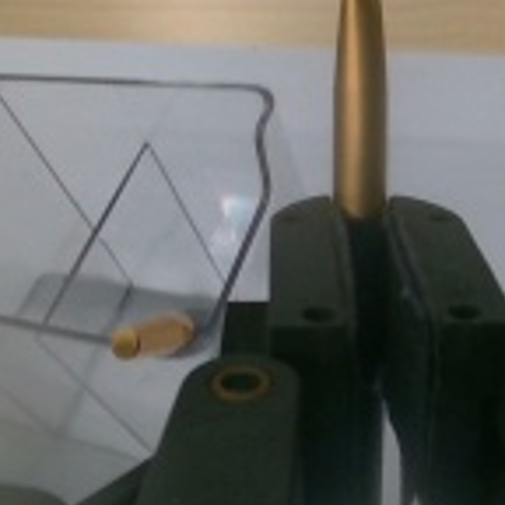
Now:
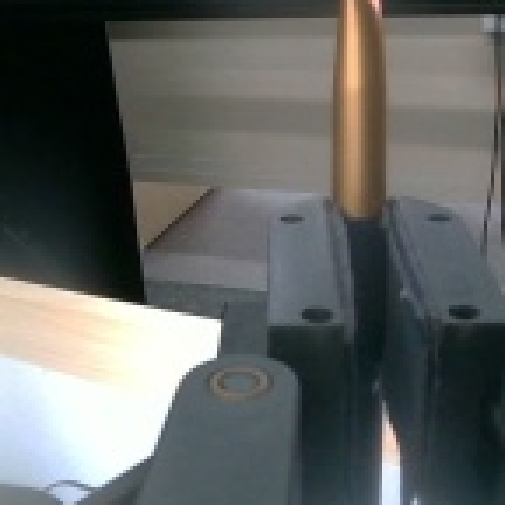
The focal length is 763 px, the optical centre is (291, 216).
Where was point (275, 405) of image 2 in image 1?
on the gripper
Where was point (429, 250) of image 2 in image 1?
on the gripper
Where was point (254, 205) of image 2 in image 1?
out of view
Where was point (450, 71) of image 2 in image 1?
out of view
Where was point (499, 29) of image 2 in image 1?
out of view
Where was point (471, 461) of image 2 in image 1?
on the gripper
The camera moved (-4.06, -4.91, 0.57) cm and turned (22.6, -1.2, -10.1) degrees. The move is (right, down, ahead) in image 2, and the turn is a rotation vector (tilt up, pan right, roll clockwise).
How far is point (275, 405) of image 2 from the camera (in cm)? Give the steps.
Same point in image 1: it moves with the camera, so can't triangulate
Depth by eye ≈ 6.7 cm
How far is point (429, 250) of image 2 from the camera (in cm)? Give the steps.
Same point in image 1: it moves with the camera, so can't triangulate
Depth by eye ≈ 9.2 cm
